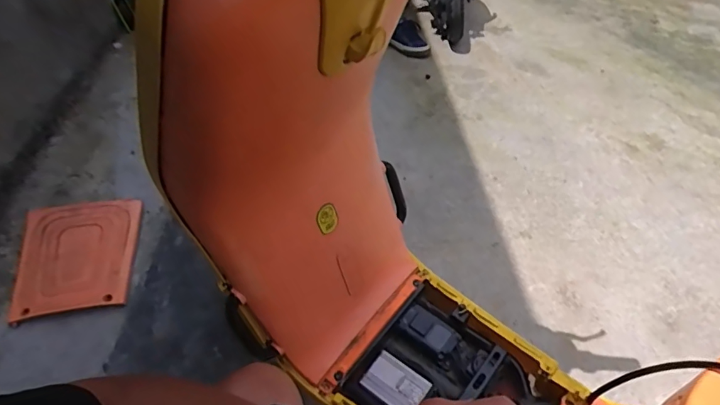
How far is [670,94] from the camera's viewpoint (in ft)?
5.86

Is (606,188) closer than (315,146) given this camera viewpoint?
No

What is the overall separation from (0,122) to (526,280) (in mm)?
1501

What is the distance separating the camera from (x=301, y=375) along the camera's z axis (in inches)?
27.54

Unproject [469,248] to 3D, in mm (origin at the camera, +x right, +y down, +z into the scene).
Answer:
(287, 123, 1198)

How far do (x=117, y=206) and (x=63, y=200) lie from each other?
0.679 feet

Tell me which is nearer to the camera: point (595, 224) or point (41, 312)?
point (41, 312)

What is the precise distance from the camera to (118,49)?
178.5 cm

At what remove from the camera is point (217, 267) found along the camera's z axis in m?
0.58

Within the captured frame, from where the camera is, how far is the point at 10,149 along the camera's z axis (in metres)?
1.32

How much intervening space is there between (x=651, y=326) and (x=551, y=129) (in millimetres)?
773

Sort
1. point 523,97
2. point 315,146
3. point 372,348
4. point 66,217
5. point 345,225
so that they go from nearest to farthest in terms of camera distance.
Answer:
point 315,146, point 345,225, point 372,348, point 66,217, point 523,97

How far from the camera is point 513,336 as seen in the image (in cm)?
73.7

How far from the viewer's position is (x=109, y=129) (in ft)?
4.61

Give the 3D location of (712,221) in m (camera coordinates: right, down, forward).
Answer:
(1.022, 0.055, 1.319)

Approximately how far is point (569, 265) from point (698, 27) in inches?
72.71

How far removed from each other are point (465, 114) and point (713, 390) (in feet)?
4.38

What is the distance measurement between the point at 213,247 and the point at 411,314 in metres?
0.40

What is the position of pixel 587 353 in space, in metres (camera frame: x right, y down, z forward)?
(0.512, 0.342, 1.024)

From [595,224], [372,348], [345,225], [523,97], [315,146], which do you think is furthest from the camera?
[523,97]

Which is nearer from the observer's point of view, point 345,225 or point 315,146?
point 315,146

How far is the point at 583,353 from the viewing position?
1026mm

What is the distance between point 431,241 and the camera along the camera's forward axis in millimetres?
1219
